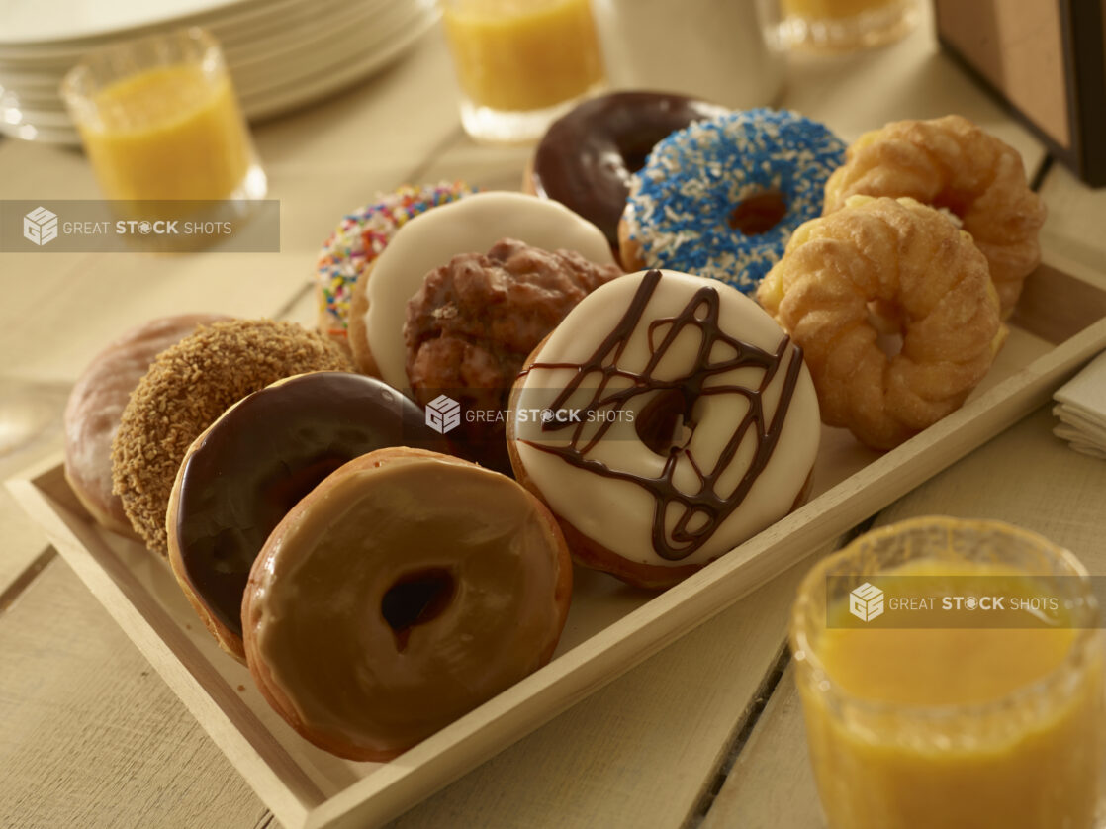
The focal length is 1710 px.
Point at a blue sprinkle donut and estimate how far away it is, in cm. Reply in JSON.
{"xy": [727, 194], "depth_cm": 60.2}
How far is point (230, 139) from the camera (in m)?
0.75
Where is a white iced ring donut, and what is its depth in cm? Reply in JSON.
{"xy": [665, 423], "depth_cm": 52.2}
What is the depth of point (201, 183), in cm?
74.7
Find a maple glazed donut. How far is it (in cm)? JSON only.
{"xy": [402, 600], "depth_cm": 47.7}
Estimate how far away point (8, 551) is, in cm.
59.9
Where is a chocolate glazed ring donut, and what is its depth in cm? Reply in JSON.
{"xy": [270, 478], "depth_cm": 48.8}
